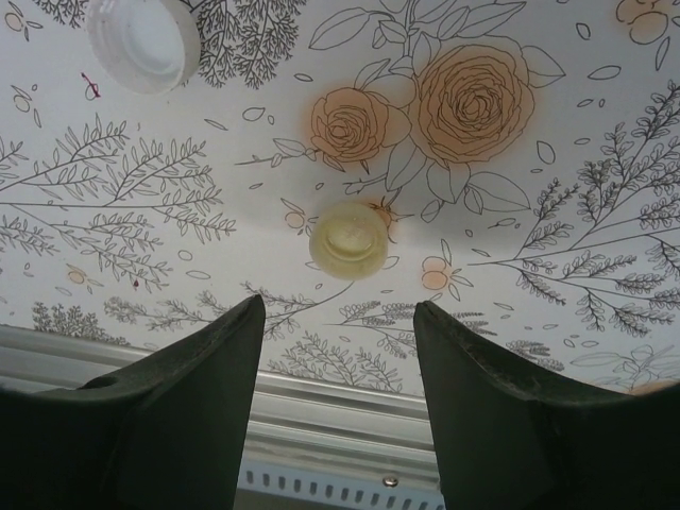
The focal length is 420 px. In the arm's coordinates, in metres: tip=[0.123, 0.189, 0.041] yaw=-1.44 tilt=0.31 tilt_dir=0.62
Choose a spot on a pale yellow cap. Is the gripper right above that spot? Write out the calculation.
Pale yellow cap: at (351, 238)
Where the gripper would land: (345, 272)
Error right in the picture ≈ 0.001 m
Error up in the picture ≈ 0.010 m
Picture right, in the arm's axes = (cos(yaw), sin(yaw)) = (cos(-1.44), sin(-1.44)) = (0.130, -0.991)
Picture up, in the arm's axes = (-sin(yaw), cos(yaw)) = (0.991, 0.130)
Move = error right × picture right + error up × picture up = 0.001 × (0.130, -0.991) + 0.010 × (0.991, 0.130) = (0.010, 0.000) m
Target = tip + move = (0.123, 0.189) + (0.010, 0.000) = (0.133, 0.189) m
Length of the move = √(0.010² + 0.000²) = 0.010 m
Lined up (within 0.02 m)? 0.010 < 0.02, so yes
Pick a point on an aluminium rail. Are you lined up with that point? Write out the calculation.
Aluminium rail: at (320, 409)
Where the gripper would land: (345, 272)
Error right in the picture ≈ -0.015 m
Error up in the picture ≈ -0.109 m
Picture right, in the arm's axes = (cos(yaw), sin(yaw)) = (cos(-1.44), sin(-1.44)) = (0.130, -0.991)
Picture up, in the arm's axes = (-sin(yaw), cos(yaw)) = (0.991, 0.130)
Move = error right × picture right + error up × picture up = -0.015 × (0.130, -0.991) + (-0.109) × (0.991, 0.130) = (-0.110, 0.001) m
Target = tip + move = (0.123, 0.189) + (-0.110, 0.001) = (0.013, 0.190) m
Length of the move = √((-0.110)² + 0.001²) = 0.110 m
Lined up (within 0.02 m)? 0.110 ≥ 0.02, so no
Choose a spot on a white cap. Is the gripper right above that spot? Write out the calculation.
White cap: at (143, 40)
Where the gripper would land: (345, 272)
Error right in the picture ≈ -0.068 m
Error up in the picture ≈ 0.081 m
Picture right, in the arm's axes = (cos(yaw), sin(yaw)) = (cos(-1.44), sin(-1.44)) = (0.130, -0.991)
Picture up, in the arm's axes = (-sin(yaw), cos(yaw)) = (0.991, 0.130)
Move = error right × picture right + error up × picture up = -0.068 × (0.130, -0.991) + 0.081 × (0.991, 0.130) = (0.071, 0.078) m
Target = tip + move = (0.123, 0.189) + (0.071, 0.078) = (0.194, 0.267) m
Length of the move = √(0.071² + 0.078²) = 0.105 m
Lined up (within 0.02 m)? 0.105 ≥ 0.02, so no
